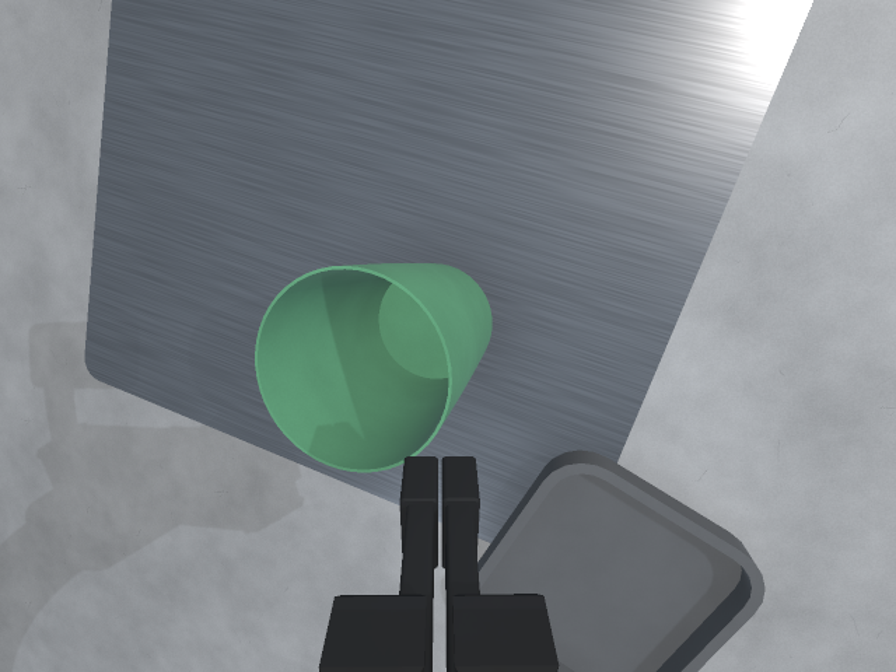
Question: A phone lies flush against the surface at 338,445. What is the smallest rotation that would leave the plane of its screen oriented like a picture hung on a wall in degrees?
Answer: about 0 degrees

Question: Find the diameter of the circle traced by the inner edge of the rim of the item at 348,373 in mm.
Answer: about 66 mm

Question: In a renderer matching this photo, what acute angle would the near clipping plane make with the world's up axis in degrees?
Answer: about 73 degrees

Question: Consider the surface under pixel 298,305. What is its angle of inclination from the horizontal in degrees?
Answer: about 89 degrees

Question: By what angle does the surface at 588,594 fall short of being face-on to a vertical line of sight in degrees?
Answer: about 0 degrees

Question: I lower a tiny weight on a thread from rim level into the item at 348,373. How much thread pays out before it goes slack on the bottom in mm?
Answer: about 101 mm

